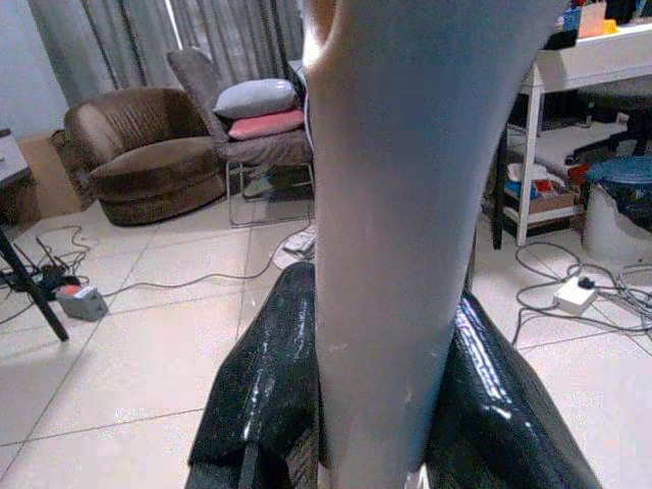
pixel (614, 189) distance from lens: 117.6 centimetres
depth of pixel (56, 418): 107.7 centimetres
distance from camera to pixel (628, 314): 108.8 centimetres
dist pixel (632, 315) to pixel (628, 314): 0.9 centimetres
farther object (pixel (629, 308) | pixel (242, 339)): Pixel (629, 308)
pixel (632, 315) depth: 108.2 centimetres
